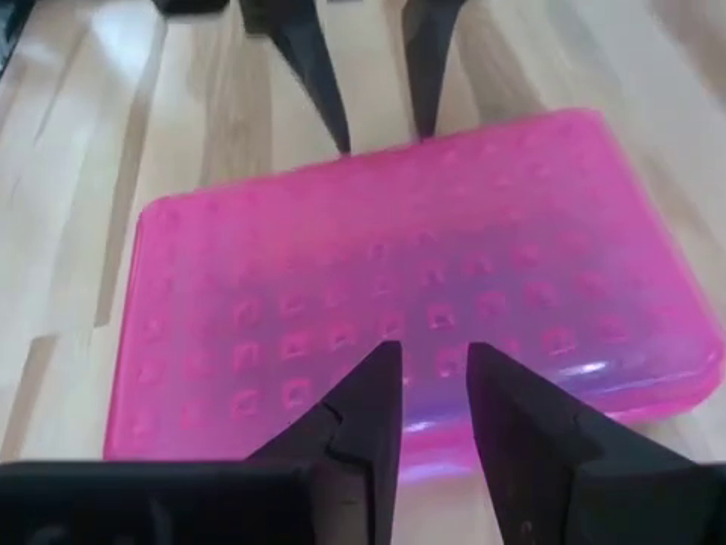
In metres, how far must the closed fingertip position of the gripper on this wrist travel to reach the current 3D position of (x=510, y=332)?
0.055

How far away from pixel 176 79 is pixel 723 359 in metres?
0.380

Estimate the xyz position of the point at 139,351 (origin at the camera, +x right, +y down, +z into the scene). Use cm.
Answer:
(-7.8, 2.8, 17.7)

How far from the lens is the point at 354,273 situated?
0.177 m

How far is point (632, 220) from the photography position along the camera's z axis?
0.166 m

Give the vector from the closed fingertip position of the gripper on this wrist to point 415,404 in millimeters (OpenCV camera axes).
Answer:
(0, 21, 42)

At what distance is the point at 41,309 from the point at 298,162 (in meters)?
0.166

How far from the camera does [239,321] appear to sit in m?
0.175

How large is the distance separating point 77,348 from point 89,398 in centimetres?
3.2

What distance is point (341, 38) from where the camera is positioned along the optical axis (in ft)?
1.196

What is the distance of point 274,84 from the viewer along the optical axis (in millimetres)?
350

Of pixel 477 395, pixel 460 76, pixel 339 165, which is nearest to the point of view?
pixel 477 395

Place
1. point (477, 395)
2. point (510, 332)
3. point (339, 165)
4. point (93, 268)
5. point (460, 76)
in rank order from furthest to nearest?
point (460, 76) > point (93, 268) > point (339, 165) > point (510, 332) > point (477, 395)

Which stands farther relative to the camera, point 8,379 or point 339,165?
point 8,379

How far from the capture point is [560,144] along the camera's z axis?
19.0 centimetres

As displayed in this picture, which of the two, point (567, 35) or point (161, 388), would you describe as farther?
point (567, 35)

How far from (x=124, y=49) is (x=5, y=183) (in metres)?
0.146

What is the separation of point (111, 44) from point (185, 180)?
0.195 m

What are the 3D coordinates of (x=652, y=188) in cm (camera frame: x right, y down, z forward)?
(14.9, -4.3, 24.5)

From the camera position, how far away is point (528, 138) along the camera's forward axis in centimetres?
19.5

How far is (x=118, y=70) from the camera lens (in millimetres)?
395

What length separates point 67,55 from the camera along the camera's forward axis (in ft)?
1.383

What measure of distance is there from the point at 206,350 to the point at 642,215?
0.518 ft

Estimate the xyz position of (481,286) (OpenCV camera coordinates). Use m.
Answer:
(0.040, 0.005, 0.164)

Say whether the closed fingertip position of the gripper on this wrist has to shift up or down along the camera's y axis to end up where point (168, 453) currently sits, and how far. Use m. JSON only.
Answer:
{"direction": "down", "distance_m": 0.037}

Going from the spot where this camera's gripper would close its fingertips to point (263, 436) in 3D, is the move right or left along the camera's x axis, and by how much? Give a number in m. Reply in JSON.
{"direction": "left", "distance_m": 0.047}

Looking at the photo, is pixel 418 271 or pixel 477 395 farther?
pixel 418 271
